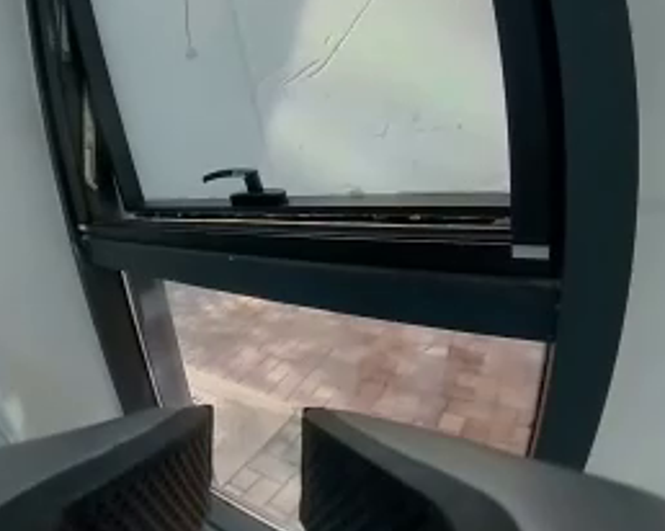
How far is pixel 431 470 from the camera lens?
0.261ft

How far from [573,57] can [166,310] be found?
97.8 cm

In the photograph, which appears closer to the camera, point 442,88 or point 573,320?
point 573,320

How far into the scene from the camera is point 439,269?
1.287 feet

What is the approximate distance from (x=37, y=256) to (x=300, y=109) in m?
0.614

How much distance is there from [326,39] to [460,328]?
1.284ft

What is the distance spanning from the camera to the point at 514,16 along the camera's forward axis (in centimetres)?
26.7

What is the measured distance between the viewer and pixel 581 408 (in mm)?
350

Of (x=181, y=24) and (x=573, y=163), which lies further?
(x=181, y=24)

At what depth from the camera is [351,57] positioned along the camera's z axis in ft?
1.529

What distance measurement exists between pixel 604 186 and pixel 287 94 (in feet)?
1.364

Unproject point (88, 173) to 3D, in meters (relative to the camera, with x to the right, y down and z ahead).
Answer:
(-0.498, -0.183, 0.686)

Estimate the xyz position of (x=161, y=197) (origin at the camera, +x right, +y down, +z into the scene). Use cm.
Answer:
(-35.4, -13.9, 74.6)

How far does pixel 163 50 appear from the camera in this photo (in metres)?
0.583

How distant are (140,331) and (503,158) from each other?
0.852 metres

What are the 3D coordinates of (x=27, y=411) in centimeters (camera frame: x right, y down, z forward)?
(-63.7, 33.5, 66.4)

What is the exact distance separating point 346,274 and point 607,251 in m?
0.253

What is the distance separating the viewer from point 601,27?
0.239 meters

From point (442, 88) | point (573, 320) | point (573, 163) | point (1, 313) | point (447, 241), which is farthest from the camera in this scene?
point (1, 313)

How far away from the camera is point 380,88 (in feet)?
1.541

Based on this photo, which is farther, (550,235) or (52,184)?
(52,184)

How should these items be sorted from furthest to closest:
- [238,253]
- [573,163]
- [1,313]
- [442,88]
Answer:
[1,313] → [238,253] → [442,88] → [573,163]

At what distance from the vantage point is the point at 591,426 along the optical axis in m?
0.351
